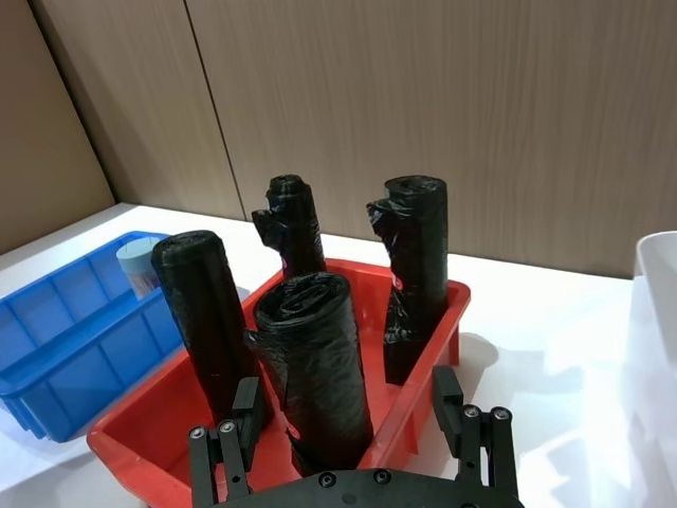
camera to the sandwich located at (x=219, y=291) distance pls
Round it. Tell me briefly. No sandwich in view, so I can't say.
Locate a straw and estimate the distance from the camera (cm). The camera can't see the straw from here.
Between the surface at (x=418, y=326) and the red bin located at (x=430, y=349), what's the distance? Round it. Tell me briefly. 4 cm
